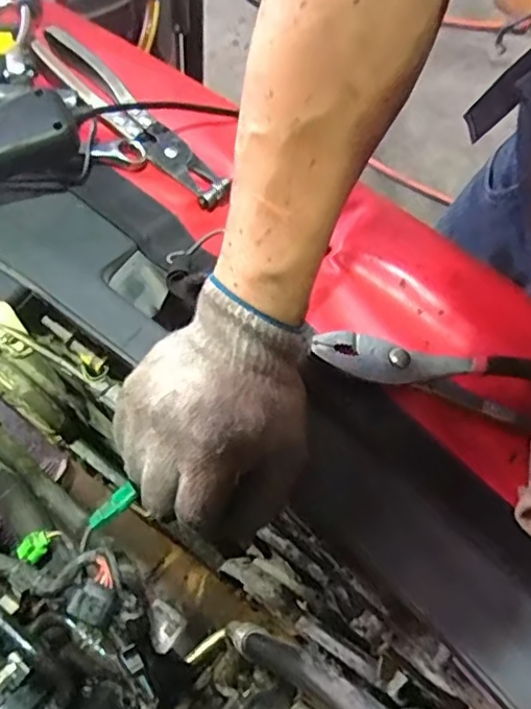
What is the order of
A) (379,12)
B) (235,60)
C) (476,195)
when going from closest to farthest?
(379,12) < (476,195) < (235,60)

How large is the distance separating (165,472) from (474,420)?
21.2cm

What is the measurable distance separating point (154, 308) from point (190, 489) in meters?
0.163

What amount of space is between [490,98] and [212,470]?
1.619 feet

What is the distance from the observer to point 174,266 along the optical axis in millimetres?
439

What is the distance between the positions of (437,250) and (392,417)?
0.453 ft

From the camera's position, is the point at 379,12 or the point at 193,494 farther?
the point at 193,494

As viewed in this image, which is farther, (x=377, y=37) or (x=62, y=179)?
(x=62, y=179)

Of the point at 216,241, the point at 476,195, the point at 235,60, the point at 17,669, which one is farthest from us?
the point at 235,60

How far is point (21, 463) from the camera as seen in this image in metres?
0.935

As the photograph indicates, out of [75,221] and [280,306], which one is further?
[75,221]

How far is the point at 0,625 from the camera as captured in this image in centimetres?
56.0

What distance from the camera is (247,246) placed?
0.338m

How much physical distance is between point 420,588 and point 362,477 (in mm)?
84

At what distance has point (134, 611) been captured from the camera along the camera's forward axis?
0.542 metres

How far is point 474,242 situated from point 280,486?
1.221 feet

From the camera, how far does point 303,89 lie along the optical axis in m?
0.292

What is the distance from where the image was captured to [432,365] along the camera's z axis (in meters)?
0.423

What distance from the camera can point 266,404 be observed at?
0.335m

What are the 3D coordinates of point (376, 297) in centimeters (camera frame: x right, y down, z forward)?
(7.9, -4.1, 46.2)

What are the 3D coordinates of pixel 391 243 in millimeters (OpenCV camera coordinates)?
(94, -83, 480)

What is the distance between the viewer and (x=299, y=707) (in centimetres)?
54.9

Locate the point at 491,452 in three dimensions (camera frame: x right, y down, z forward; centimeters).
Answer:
(14.7, 6.4, 41.9)
